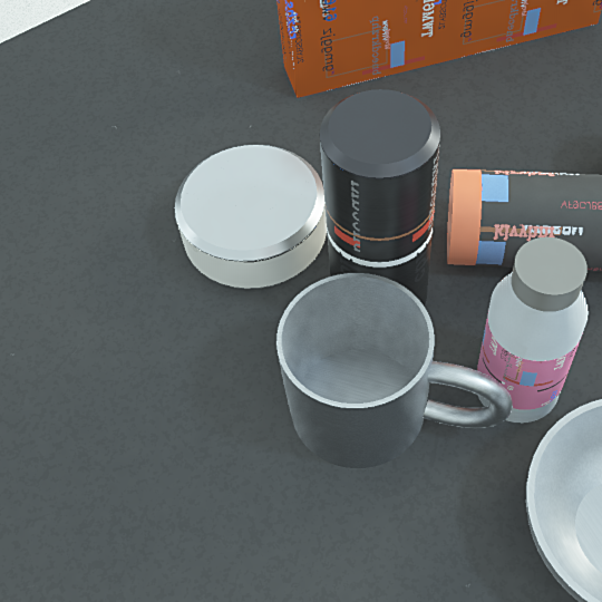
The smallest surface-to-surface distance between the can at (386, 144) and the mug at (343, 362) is 0.7 cm.
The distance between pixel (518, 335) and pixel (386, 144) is 10.1 cm.
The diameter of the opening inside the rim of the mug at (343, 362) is 6.7 cm.
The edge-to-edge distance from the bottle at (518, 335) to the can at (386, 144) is 4.3 cm.
